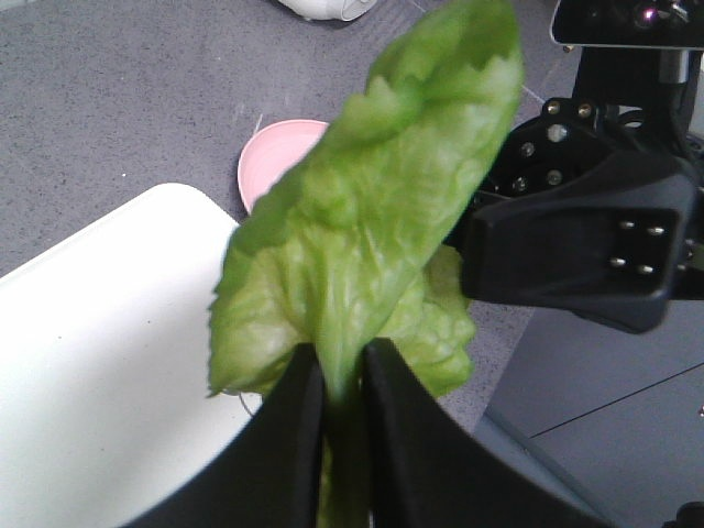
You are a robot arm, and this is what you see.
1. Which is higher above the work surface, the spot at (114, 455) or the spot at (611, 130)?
spot at (611, 130)
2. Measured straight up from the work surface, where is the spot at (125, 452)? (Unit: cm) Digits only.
0.0
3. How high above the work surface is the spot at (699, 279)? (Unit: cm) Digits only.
32.9
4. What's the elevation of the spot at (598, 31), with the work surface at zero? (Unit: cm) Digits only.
34.6
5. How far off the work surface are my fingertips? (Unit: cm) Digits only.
31.9
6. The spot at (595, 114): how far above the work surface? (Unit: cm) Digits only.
33.4
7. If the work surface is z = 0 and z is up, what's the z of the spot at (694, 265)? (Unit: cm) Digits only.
33.2
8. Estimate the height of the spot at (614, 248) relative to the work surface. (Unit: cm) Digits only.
33.1
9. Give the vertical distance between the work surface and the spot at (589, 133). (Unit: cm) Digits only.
33.0
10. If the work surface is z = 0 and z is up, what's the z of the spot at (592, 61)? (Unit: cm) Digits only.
33.4
